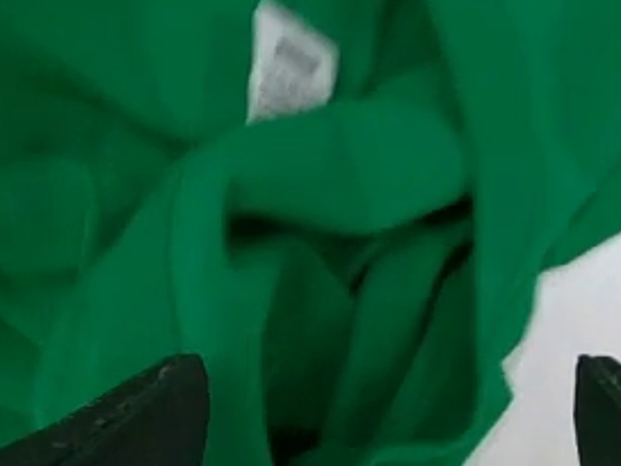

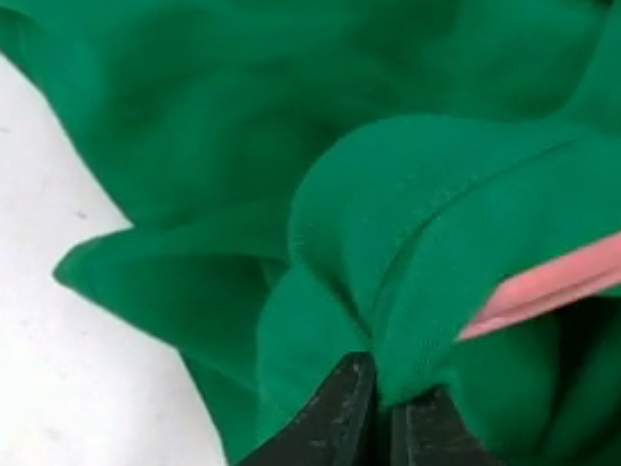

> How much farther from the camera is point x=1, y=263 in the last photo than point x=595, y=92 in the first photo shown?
13.3 centimeters
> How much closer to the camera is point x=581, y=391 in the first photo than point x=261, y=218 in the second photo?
14.8 centimeters
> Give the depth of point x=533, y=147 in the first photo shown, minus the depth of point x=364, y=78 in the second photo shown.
-5.6 centimeters
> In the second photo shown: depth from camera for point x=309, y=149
27.6 centimeters
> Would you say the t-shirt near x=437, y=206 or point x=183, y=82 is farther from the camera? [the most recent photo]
Point x=183, y=82
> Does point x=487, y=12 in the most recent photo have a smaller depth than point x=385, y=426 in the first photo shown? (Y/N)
N
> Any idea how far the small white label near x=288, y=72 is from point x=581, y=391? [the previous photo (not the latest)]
13.1 centimeters
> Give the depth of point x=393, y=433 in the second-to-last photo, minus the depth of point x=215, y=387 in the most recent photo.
-10.0 centimeters
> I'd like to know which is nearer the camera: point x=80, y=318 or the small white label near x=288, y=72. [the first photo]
Point x=80, y=318
